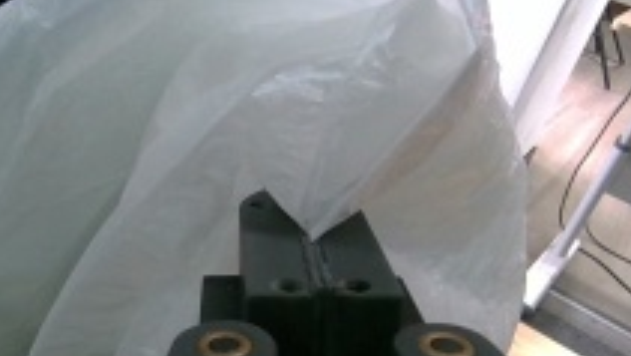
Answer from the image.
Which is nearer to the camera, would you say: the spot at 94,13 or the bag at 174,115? bag at 174,115
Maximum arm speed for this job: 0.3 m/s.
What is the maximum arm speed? The maximum arm speed is 0.3 m/s.
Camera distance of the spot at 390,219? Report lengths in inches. 4.7
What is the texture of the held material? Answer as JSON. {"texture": "wrinkled"}
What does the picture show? A dark gripper is pinching a large, translucent plastic bag, with a wooden floor and a cable visible off to the right.
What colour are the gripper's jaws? Black or dark grey
